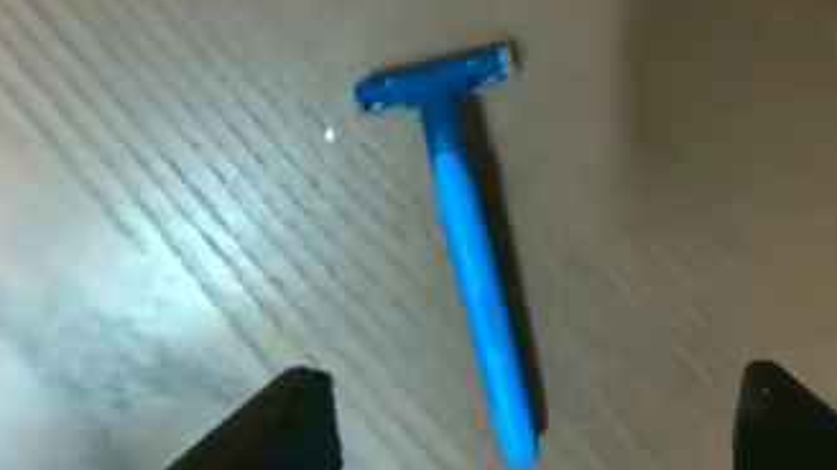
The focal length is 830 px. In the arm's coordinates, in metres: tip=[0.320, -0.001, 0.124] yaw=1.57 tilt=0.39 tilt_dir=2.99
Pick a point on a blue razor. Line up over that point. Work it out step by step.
Blue razor: pixel (432, 88)
Going straight down, the gripper lands at: (482, 203)
Error right in the image ~ -0.013 m
Error up in the image ~ 0.031 m
Image right, in the arm's axes = (cos(yaw), sin(yaw)) = (cos(1.57), sin(1.57)) = (0.001, 1.000)
Image up, in the arm's axes = (-sin(yaw), cos(yaw)) = (-1.000, 0.001)
Move = error right * image right + error up * image up = -0.013 * (0.001, 1.000) + 0.031 * (-1.000, 0.001) = (-0.031, -0.013) m
Goal = tip + move = (0.320, -0.001) + (-0.031, -0.013) = (0.289, -0.014) m
Distance to move = sqrt((-0.031)**2 + (-0.013)**2) = 0.034 m
Already lined up (within 0.02 m)? 0.034 >= 0.02, so no
